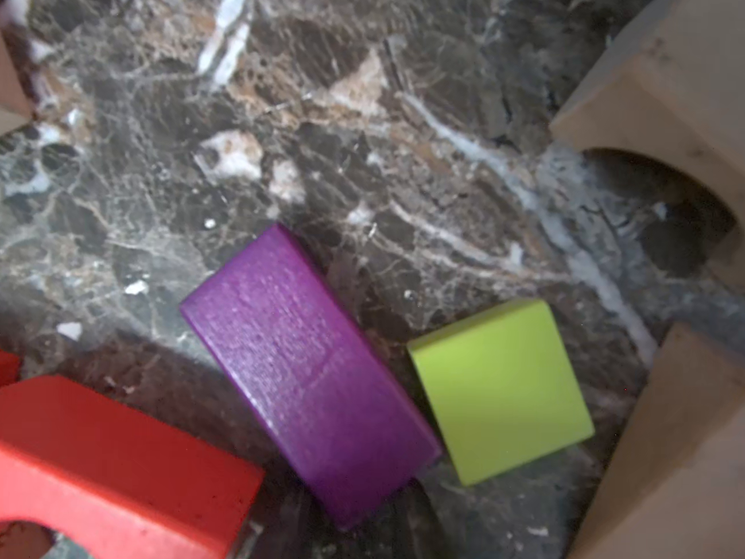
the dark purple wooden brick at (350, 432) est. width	28mm
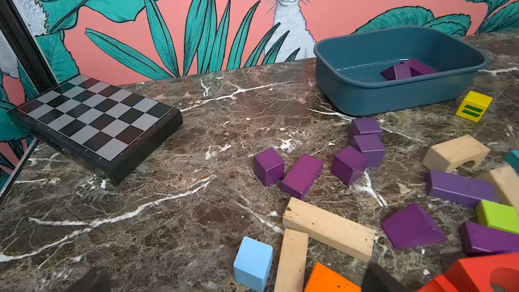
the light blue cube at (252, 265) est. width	32mm
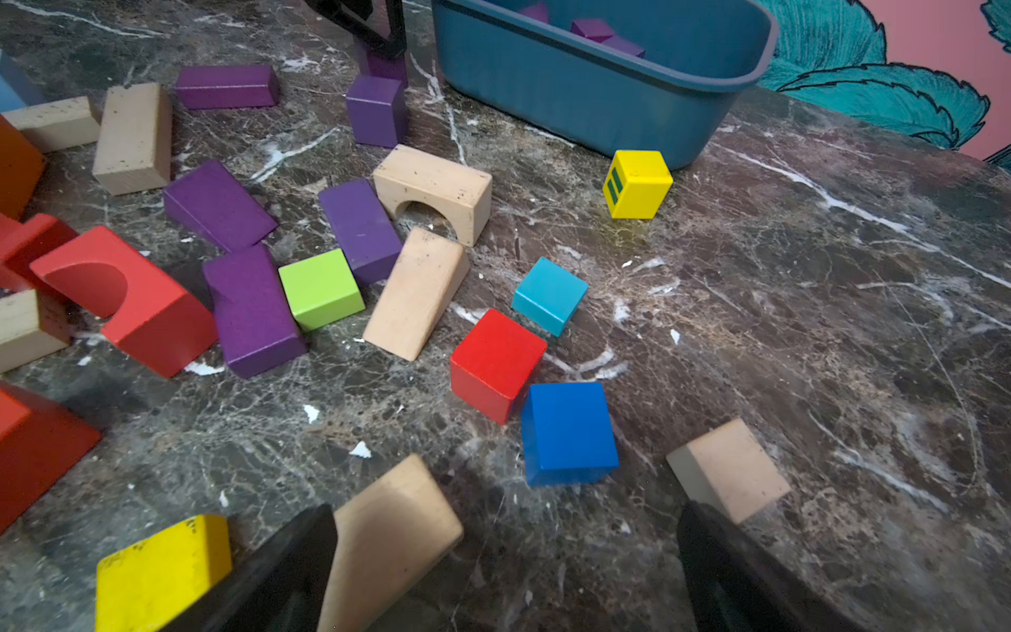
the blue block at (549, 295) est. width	30mm
